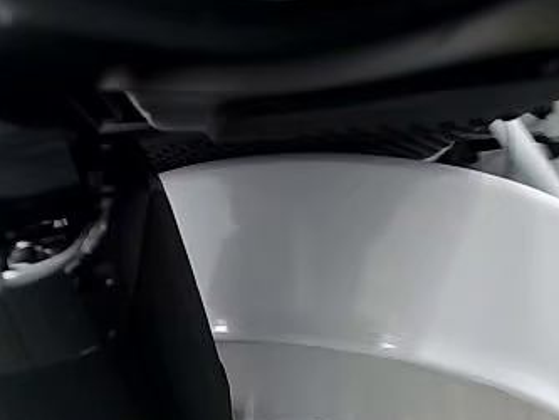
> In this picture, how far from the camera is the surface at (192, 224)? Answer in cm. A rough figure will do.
10 centimeters
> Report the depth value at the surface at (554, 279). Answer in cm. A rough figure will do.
10 centimeters
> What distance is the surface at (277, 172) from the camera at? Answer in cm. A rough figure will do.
10 centimeters
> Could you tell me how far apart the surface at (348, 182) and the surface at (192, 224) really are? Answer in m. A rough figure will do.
0.03 meters
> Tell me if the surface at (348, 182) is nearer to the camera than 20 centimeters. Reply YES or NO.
YES
